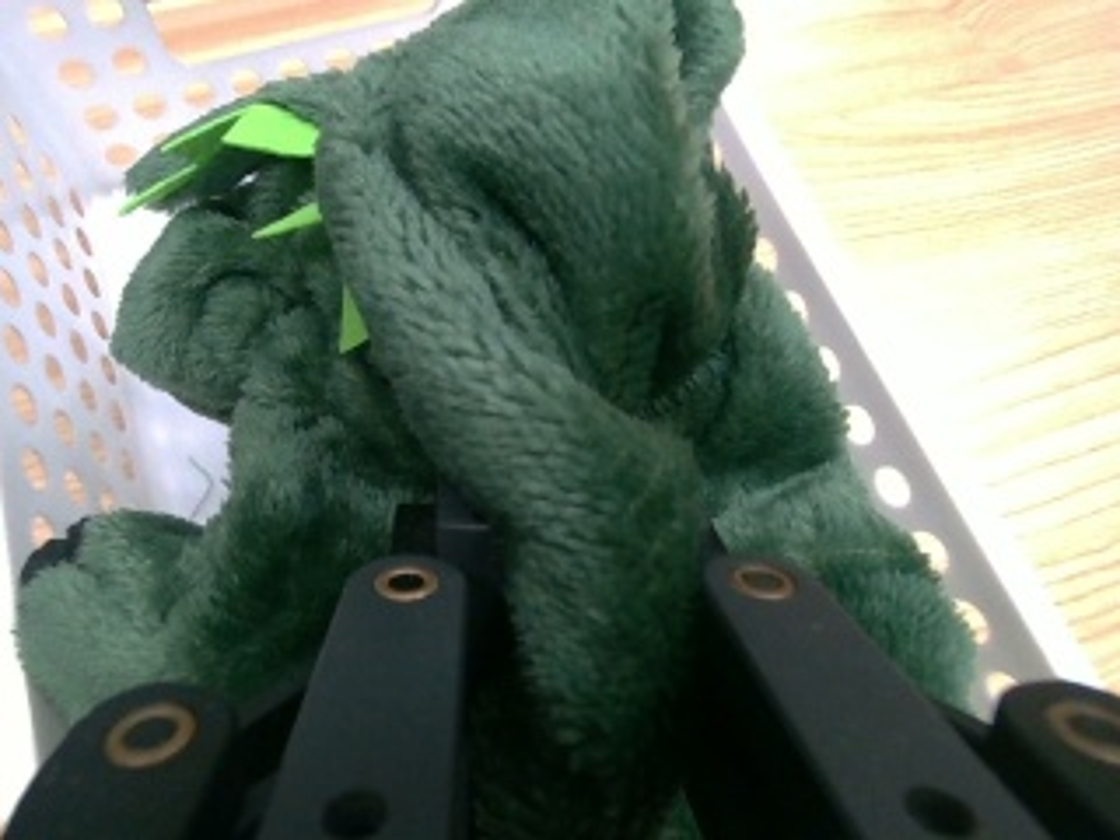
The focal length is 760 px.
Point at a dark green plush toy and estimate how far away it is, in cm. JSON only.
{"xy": [453, 295], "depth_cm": 7.8}
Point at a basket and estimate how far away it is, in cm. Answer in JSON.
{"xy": [57, 85], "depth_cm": 20.0}
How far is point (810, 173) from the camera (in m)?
0.252
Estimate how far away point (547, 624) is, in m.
0.076
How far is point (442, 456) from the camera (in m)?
0.081
